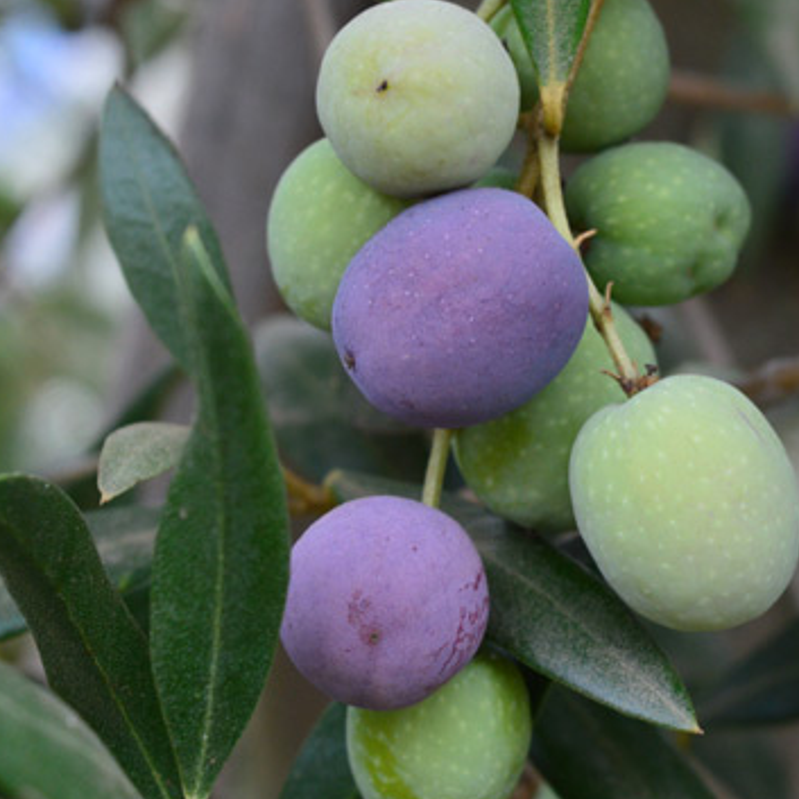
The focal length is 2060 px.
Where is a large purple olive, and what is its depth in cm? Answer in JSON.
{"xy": [460, 308], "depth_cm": 17.9}
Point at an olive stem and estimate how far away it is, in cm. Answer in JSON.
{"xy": [591, 288], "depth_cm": 19.0}
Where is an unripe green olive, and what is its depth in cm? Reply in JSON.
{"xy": [689, 503], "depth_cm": 17.7}
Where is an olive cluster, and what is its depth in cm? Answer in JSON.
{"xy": [508, 381], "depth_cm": 18.1}
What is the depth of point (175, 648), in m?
0.18
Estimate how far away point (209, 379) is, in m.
0.16
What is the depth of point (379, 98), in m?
0.18
